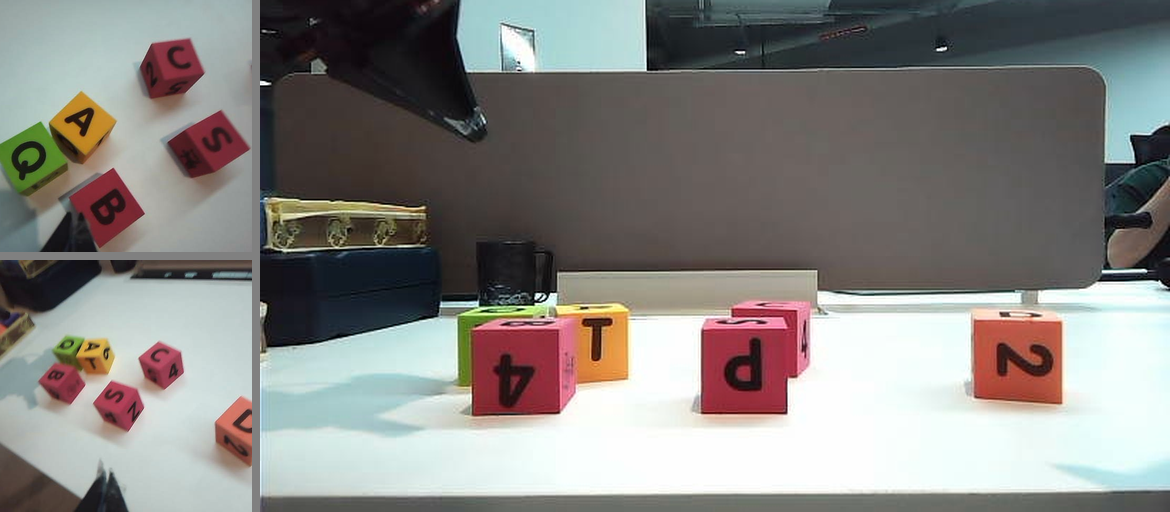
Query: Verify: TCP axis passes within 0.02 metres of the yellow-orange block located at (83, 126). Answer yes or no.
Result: no
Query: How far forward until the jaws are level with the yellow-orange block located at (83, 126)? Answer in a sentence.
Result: The yellow-orange block located at (83, 126) is 0.144 metres ahead.
